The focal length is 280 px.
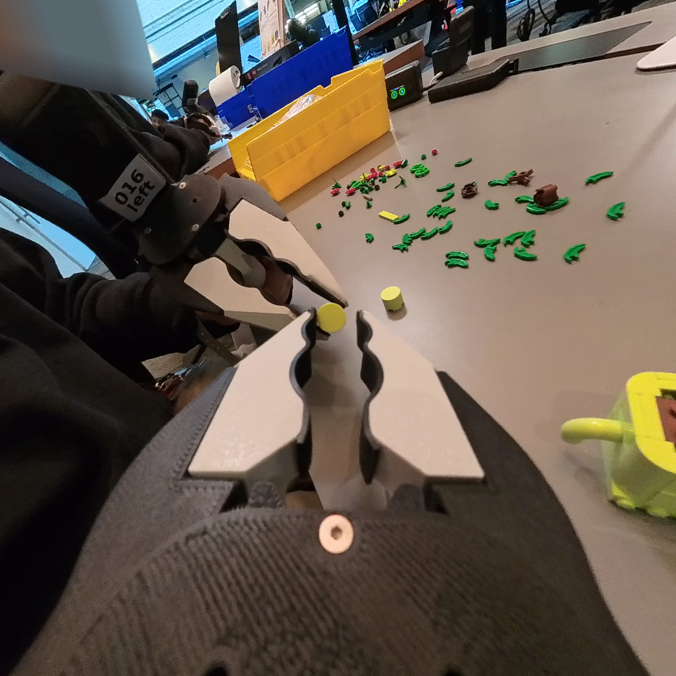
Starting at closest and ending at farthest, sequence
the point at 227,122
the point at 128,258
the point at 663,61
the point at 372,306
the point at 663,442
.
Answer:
the point at 663,442 → the point at 372,306 → the point at 663,61 → the point at 128,258 → the point at 227,122

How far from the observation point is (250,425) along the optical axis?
2.93 inches

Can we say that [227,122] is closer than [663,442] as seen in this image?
No

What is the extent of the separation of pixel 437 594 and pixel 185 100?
1577mm

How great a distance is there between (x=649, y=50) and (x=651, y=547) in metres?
0.579

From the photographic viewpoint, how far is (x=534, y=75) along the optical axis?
44.5 centimetres

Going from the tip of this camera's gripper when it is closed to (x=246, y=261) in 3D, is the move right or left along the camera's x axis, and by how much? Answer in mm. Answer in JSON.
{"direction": "left", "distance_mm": 66}

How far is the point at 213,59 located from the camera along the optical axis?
169.74 inches

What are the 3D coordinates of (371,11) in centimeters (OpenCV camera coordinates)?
(33.9, -329.6, 286.3)

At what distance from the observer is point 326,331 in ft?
0.503

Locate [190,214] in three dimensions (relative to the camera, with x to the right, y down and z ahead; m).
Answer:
(-0.099, -0.082, 0.190)

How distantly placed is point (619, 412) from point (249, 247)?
199mm

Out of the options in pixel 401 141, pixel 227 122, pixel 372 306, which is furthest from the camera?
pixel 227 122

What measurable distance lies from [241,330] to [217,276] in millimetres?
154

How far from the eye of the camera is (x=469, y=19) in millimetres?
590

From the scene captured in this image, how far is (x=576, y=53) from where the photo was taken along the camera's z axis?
0.432 metres

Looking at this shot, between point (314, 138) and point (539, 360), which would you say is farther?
point (314, 138)

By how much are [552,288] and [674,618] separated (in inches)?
6.17

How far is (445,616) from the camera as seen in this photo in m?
0.041

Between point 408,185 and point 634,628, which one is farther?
point 408,185

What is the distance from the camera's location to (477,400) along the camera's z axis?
6.19 inches

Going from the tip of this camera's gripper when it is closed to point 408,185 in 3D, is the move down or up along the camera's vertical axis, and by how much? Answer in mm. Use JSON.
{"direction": "up", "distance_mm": 184}

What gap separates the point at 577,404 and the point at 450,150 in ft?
1.252

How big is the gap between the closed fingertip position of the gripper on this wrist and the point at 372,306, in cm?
9.6

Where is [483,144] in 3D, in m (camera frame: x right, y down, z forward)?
(0.184, -0.243, 0.357)

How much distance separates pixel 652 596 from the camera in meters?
0.094

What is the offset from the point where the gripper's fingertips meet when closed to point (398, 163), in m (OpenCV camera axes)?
(0.088, -0.240, 0.262)
